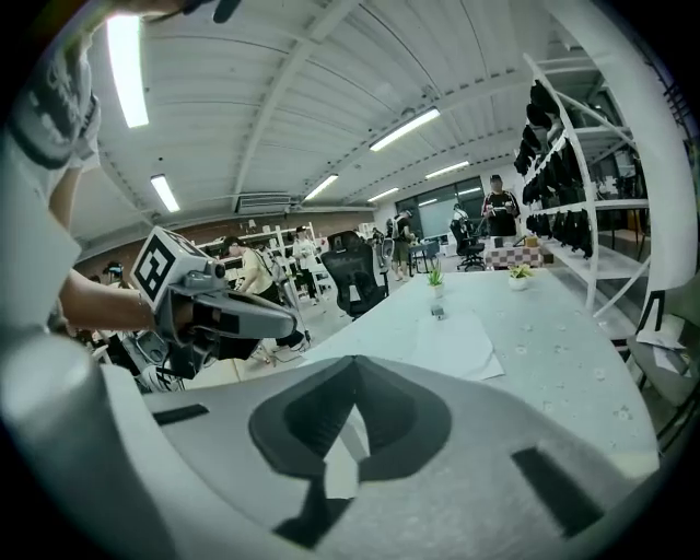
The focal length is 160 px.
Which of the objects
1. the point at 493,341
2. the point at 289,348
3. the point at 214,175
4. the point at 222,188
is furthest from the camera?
the point at 222,188

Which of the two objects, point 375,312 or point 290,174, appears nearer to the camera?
point 375,312

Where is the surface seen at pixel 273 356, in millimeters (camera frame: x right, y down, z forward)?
(-935, 978, 1732)

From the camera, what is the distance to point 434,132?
2.544m

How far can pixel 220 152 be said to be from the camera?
5.923 feet

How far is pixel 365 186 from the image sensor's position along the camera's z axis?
4.899 m

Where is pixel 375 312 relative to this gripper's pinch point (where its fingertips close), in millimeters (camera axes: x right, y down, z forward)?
(89, 82, 460)

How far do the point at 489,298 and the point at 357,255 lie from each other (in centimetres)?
119.8

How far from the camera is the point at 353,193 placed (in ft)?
16.995

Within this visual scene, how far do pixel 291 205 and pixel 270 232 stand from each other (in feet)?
3.712

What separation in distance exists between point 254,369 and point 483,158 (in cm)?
704.7

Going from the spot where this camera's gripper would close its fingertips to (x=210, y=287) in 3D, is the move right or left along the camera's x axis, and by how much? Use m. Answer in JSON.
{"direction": "left", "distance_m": 0.157}

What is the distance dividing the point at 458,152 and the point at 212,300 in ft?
17.598

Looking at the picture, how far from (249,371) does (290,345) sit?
1.902ft

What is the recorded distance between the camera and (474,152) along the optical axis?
10.620 feet

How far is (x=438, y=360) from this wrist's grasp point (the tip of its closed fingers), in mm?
251

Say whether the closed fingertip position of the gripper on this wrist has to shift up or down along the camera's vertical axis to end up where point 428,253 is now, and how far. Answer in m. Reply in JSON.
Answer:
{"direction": "up", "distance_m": 0.521}

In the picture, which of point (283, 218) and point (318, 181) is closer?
point (318, 181)

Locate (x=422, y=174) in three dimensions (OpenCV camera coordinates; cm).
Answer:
(216.7, -307.9, 440.8)

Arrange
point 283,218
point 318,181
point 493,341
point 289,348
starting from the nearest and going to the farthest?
1. point 493,341
2. point 289,348
3. point 318,181
4. point 283,218

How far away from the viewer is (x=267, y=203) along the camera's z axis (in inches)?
145.05

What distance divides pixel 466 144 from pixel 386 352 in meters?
5.008

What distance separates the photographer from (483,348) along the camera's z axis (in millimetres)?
246

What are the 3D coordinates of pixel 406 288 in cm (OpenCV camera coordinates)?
(24.7, 6.5, 73.1)

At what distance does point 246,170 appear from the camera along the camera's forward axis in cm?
223.6

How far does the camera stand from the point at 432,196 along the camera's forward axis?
4.736 m
